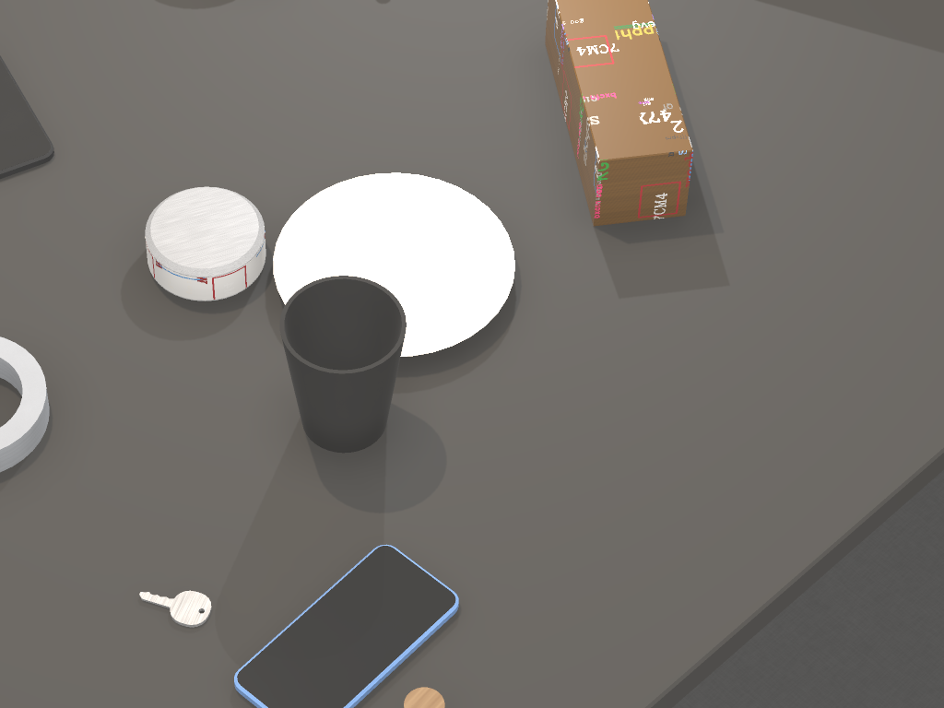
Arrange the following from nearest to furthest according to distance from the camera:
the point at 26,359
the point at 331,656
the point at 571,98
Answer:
1. the point at 331,656
2. the point at 26,359
3. the point at 571,98

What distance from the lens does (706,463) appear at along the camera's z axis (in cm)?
198.5

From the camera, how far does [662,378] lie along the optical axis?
6.663ft

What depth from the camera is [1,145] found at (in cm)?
214.2

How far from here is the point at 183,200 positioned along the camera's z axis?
6.813ft

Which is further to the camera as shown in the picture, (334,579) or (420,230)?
(420,230)

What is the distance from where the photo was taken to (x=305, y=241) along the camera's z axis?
6.843 ft

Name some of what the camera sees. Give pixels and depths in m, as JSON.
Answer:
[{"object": "plate", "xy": [404, 252], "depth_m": 2.092}, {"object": "cup", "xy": [343, 340], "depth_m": 1.985}]

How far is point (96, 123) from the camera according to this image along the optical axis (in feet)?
7.12

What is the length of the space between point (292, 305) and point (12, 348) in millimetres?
211

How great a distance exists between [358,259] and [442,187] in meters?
0.09

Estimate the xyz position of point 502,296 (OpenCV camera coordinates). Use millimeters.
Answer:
(22, -41, 2052)

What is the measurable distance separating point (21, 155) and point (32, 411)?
0.25 metres

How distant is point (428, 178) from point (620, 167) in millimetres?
147

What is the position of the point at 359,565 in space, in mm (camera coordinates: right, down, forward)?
(-75, 140, 1915)

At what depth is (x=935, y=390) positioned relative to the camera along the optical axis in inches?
79.93

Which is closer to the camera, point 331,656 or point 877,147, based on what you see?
point 331,656

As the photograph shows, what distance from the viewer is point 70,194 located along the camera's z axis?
6.971 ft
